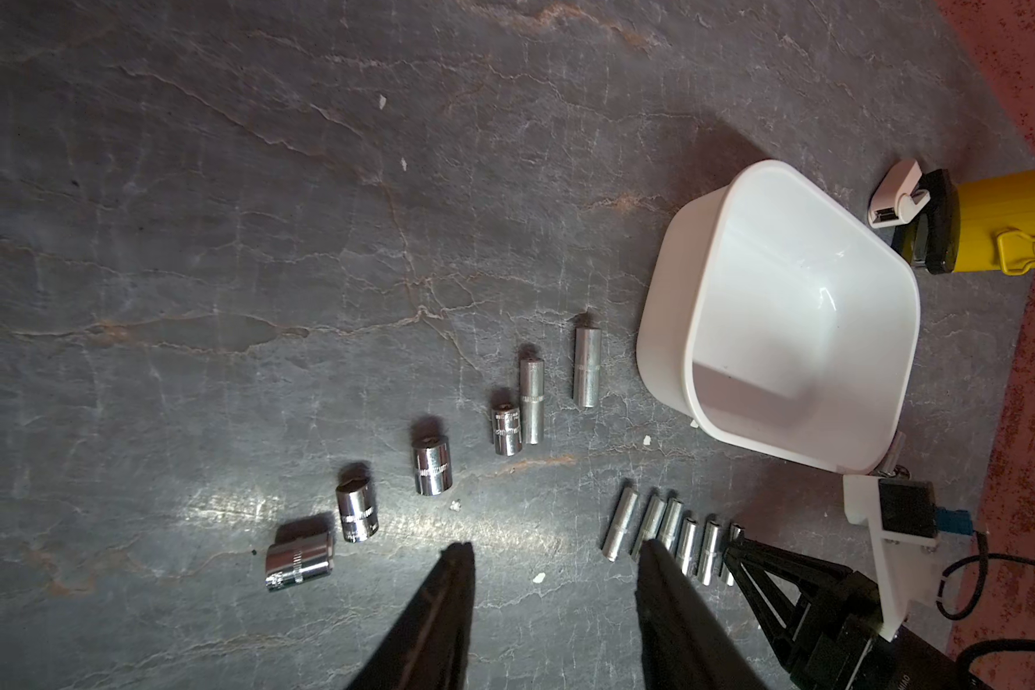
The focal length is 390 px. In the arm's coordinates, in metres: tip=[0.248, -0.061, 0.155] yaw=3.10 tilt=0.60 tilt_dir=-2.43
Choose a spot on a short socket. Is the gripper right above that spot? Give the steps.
Short socket: pixel (428, 448)
Where the gripper would land: (442, 413)
Offset right in the picture: about -0.010 m
Offset up in the picture: about -0.012 m
Picture right, in the arm's axes = (cos(yaw), sin(yaw)) = (cos(3.10), sin(3.10)) = (-0.999, 0.042)
Picture up, in the arm's axes = (-sin(yaw), cos(yaw)) = (-0.042, -0.999)
Move = offset right * picture right + offset up * picture up = -0.010 * (-0.999, 0.042) + (-0.012) * (-0.042, -0.999) = (0.010, 0.012) m
Goal = tip + move = (0.248, -0.061) + (0.010, 0.012) = (0.258, -0.049) m
Length of the move = sqrt(0.010^2 + 0.012^2) = 0.016 m
Lined up (within 0.02 m)? 0.016 < 0.02, so yes
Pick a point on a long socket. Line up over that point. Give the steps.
Long socket: pixel (626, 507)
Where the gripper would land: (442, 413)
Offset right in the picture: about 0.125 m
Offset up in the picture: about -0.076 m
Picture right, in the arm's axes = (cos(yaw), sin(yaw)) = (cos(3.10), sin(3.10)) = (-0.999, 0.042)
Picture up, in the arm's axes = (-sin(yaw), cos(yaw)) = (-0.042, -0.999)
Move = offset right * picture right + offset up * picture up = 0.125 * (-0.999, 0.042) + (-0.076) * (-0.042, -0.999) = (-0.122, 0.081) m
Goal = tip + move = (0.248, -0.061) + (-0.122, 0.081) = (0.126, 0.020) m
Length of the move = sqrt((-0.122)^2 + 0.081^2) = 0.146 m
Lined up before moving (within 0.02 m)? 0.146 >= 0.02, so no
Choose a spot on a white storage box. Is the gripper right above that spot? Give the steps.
White storage box: pixel (781, 320)
Where the gripper would land: (442, 413)
Offset right in the picture: about 0.291 m
Offset up in the picture: about 0.045 m
Picture right, in the arm's axes = (cos(yaw), sin(yaw)) = (cos(3.10), sin(3.10)) = (-0.999, 0.042)
Picture up, in the arm's axes = (-sin(yaw), cos(yaw)) = (-0.042, -0.999)
Move = offset right * picture right + offset up * picture up = 0.291 * (-0.999, 0.042) + 0.045 * (-0.042, -0.999) = (-0.293, -0.033) m
Goal = tip + move = (0.248, -0.061) + (-0.293, -0.033) = (-0.045, -0.094) m
Length of the move = sqrt((-0.293)^2 + (-0.033)^2) = 0.295 m
Lined up (within 0.02 m)? 0.295 >= 0.02, so no
